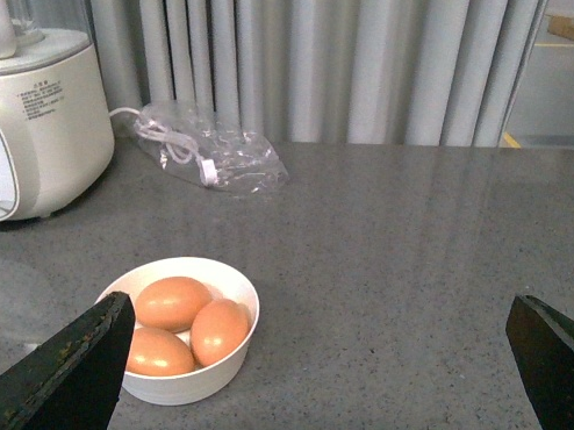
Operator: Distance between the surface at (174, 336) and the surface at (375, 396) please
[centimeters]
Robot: 14.8 cm.
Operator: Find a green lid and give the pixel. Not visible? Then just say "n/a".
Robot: n/a
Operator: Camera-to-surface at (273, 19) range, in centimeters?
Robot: 64.9 cm.
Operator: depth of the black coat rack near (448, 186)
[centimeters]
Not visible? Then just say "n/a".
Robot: n/a
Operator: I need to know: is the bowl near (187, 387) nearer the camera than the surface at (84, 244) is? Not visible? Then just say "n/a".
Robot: Yes.
